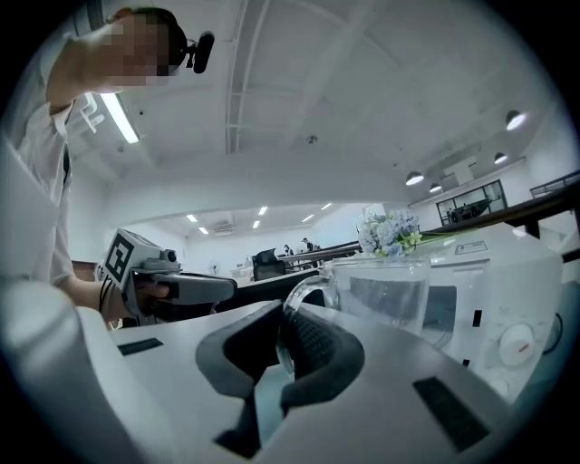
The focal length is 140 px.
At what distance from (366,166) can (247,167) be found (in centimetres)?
347.2

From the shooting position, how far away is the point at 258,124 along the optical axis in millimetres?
2190

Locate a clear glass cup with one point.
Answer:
(386, 295)

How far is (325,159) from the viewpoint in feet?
10.563

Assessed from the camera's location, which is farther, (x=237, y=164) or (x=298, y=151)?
(x=298, y=151)

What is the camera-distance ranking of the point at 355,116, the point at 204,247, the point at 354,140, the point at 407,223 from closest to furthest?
the point at 407,223 < the point at 355,116 < the point at 354,140 < the point at 204,247

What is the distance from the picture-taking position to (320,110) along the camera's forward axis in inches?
79.34

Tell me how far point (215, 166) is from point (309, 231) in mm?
4350

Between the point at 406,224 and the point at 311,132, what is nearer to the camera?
the point at 406,224

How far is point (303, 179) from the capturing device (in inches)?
119.82

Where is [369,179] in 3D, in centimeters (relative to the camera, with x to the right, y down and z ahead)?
(246.1, -160.5, 367.7)

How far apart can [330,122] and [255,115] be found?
1512 mm

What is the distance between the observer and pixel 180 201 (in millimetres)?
2163

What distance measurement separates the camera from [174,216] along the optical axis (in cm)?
218.1

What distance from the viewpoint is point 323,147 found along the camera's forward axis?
3012mm

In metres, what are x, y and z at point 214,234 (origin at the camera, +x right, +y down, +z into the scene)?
(-2.795, 0.070, 4.781)

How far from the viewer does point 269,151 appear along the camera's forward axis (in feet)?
9.209
